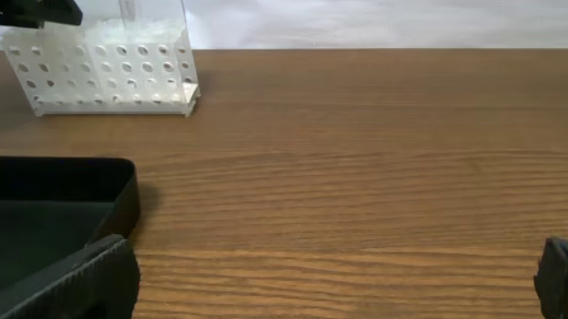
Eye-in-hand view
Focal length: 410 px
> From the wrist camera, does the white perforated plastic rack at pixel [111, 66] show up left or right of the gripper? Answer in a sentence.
To grasp the white perforated plastic rack at pixel [111, 66], the jaws have to slide left.
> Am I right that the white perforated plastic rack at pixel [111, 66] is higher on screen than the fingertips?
Yes.
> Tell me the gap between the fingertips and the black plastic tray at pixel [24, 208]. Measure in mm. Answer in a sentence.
The distance from the fingertips to the black plastic tray at pixel [24, 208] is 359 millimetres.
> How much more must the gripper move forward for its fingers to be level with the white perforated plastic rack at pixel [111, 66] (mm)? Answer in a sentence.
The axial distance from the jaws to the white perforated plastic rack at pixel [111, 66] is 318 millimetres.
